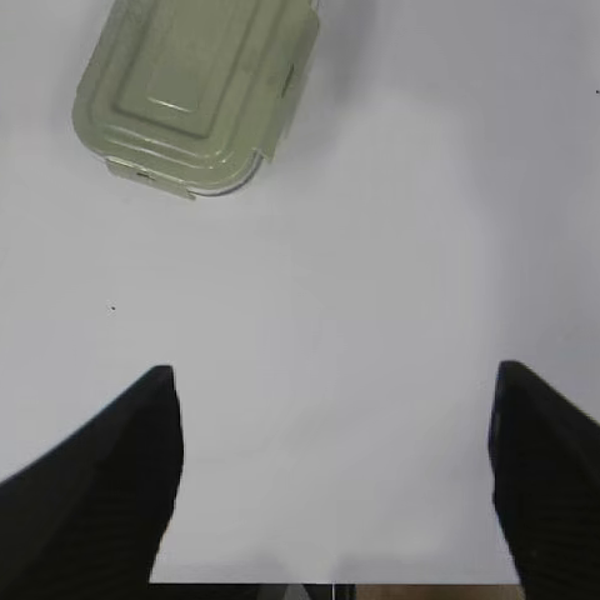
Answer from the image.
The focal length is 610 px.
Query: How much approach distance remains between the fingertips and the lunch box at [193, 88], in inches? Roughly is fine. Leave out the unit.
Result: 9
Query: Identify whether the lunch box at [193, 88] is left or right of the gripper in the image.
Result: left
